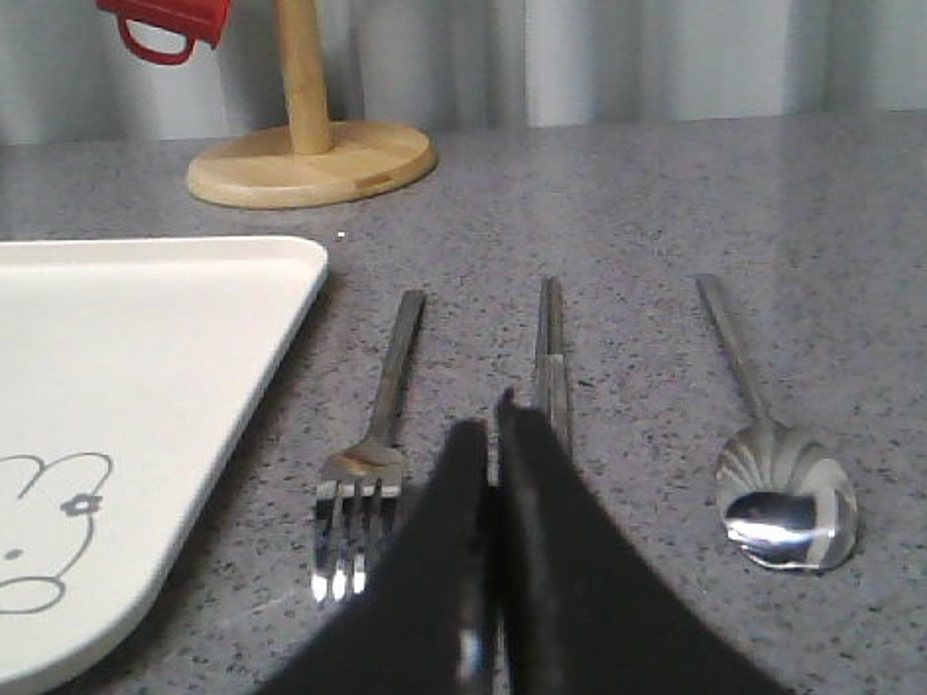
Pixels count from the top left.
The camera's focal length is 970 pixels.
The tray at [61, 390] is located 285 mm from the end effector's fingertips.
To point right at the spoon, I need to shift 77 mm to the right and 91 mm down.
Projected onto the approach axis, the distance from the fingertips to the spoon comes to 118 mm.
